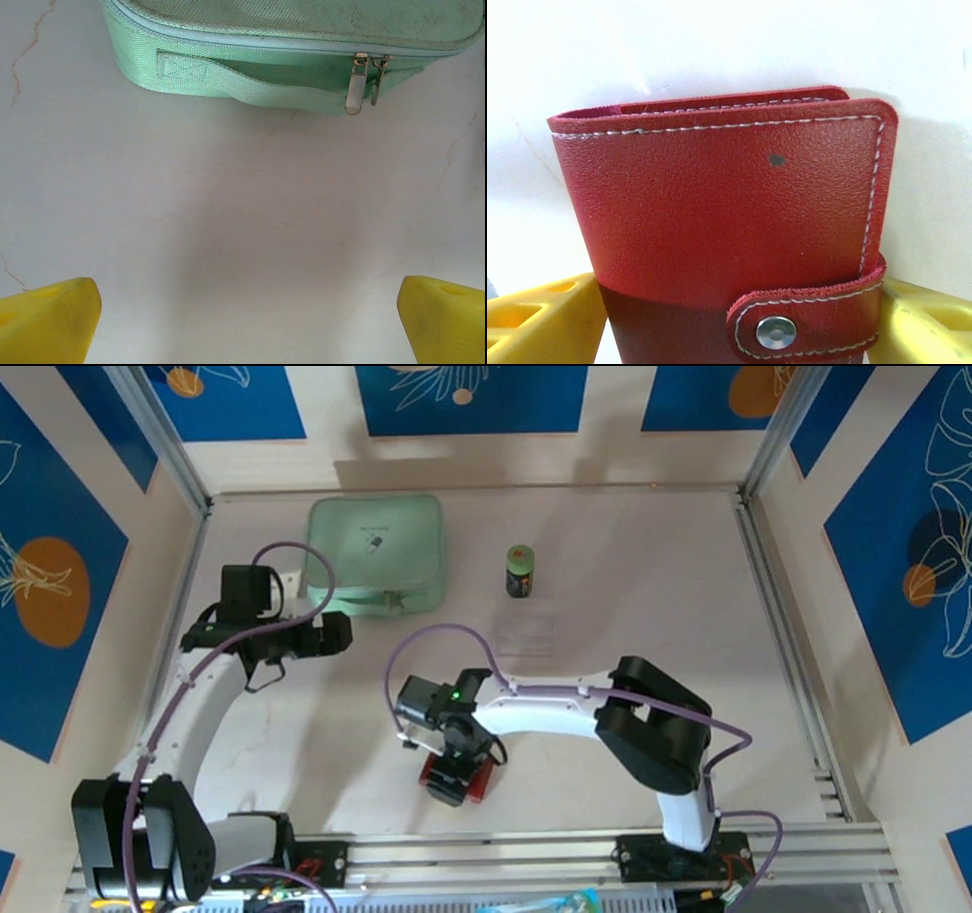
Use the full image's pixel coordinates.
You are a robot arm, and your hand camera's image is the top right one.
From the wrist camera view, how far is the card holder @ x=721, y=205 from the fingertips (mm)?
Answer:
Roughly 42 mm.
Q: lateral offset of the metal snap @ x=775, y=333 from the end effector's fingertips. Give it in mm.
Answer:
Right: 10 mm.
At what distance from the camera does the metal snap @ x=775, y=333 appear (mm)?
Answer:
Roughly 68 mm.
